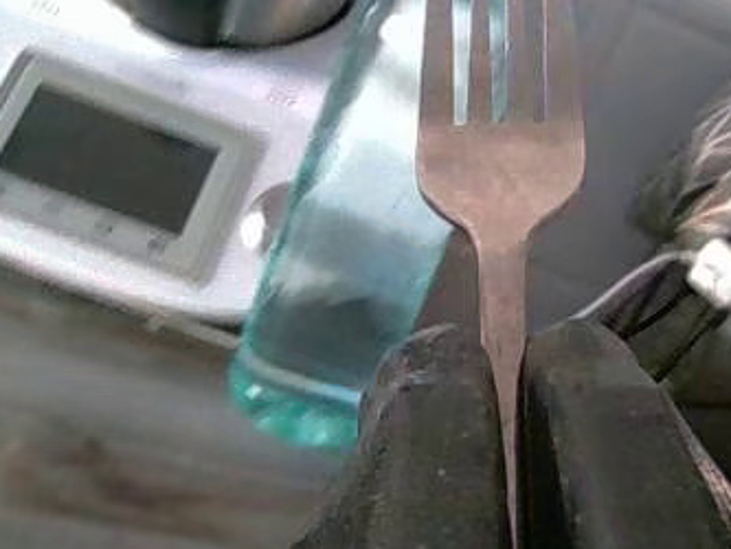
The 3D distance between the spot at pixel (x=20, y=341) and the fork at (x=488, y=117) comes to 30.4 centimetres.
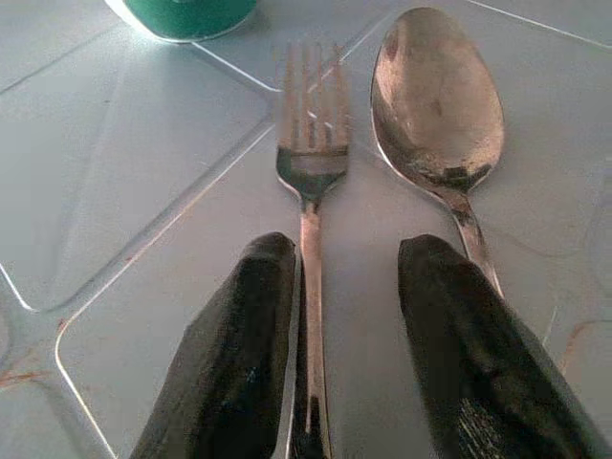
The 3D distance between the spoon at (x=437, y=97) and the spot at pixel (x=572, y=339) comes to 7.6 centimetres.
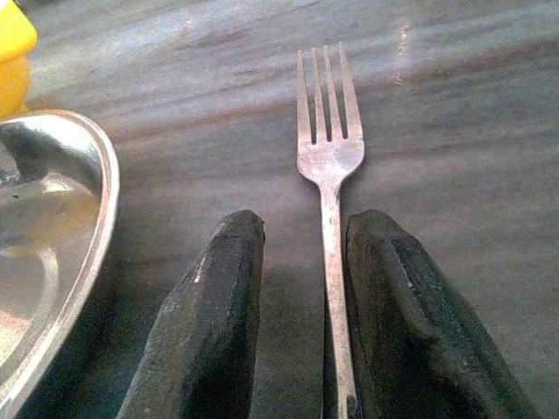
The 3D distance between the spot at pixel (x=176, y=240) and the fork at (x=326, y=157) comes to 5.5 centimetres.
